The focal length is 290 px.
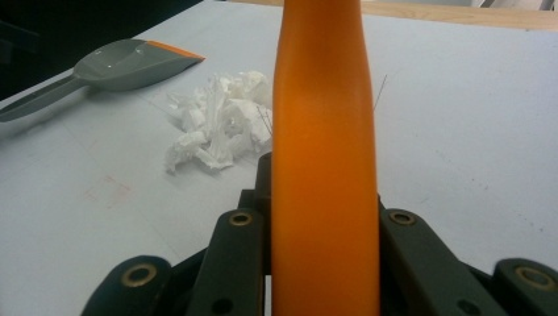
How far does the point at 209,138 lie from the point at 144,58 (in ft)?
0.94

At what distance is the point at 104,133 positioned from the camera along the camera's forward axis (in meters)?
0.34

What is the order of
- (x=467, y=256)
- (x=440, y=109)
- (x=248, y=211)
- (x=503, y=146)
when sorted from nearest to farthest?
(x=248, y=211), (x=467, y=256), (x=503, y=146), (x=440, y=109)

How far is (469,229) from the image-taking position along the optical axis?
0.561ft

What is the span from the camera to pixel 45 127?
0.37 m

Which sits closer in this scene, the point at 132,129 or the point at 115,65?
the point at 132,129

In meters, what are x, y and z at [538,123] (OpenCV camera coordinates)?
(0.198, -0.026, 0.216)

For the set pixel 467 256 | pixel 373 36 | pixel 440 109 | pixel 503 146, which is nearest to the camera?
pixel 467 256

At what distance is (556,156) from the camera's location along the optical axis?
0.19m

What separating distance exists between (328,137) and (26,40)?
1.488 feet

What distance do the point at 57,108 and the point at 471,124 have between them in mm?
504

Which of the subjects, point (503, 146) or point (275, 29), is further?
point (275, 29)

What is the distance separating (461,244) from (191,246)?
173 mm

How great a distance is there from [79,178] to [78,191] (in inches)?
0.82

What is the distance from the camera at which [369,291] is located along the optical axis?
6.4 cm

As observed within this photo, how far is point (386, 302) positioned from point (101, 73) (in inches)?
20.06

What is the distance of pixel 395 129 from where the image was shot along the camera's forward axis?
0.24m

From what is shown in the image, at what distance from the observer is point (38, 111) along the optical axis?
40.6 cm

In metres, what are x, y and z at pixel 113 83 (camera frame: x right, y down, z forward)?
(-0.223, -0.100, 0.386)

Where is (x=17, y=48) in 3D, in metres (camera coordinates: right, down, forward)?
(-0.328, -0.138, 0.359)

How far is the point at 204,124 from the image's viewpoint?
282mm

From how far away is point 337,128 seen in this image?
68 millimetres

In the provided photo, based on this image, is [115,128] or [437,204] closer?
[437,204]
